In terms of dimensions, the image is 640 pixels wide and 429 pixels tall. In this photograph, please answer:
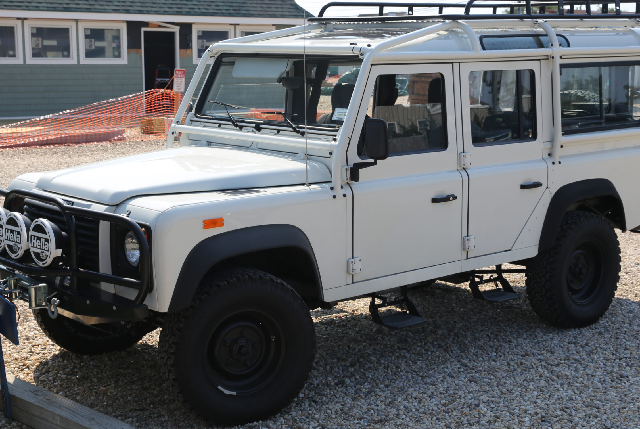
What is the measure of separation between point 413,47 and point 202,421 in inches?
98.9

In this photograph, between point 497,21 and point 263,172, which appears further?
point 497,21

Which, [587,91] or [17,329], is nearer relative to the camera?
[17,329]

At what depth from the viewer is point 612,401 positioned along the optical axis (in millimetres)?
4433

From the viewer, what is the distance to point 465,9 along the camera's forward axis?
5119 millimetres

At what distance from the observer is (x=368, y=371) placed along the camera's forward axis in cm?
485

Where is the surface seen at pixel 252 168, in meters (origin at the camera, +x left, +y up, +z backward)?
(0.38, 0.26, -4.24)

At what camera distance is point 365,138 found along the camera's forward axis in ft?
13.6

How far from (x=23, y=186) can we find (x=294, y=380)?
6.35 ft

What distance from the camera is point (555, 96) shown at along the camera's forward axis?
17.2 feet

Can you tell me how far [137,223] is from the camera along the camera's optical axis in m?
3.51

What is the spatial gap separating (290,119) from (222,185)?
95cm

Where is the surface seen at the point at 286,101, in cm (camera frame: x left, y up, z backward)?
(22, 74, -492)

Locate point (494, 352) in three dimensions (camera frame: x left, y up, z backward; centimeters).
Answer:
(-121, -96, -520)

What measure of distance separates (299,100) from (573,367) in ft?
8.30

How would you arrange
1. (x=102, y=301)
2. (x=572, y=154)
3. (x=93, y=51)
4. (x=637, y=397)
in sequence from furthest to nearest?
(x=93, y=51), (x=572, y=154), (x=637, y=397), (x=102, y=301)

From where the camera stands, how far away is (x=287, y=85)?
16.1 ft

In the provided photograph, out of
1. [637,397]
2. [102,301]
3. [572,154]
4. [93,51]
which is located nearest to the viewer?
[102,301]

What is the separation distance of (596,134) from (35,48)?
51.8 feet

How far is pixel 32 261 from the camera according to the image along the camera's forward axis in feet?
12.8

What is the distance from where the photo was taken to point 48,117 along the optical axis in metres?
17.5

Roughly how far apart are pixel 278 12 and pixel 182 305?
18200 millimetres
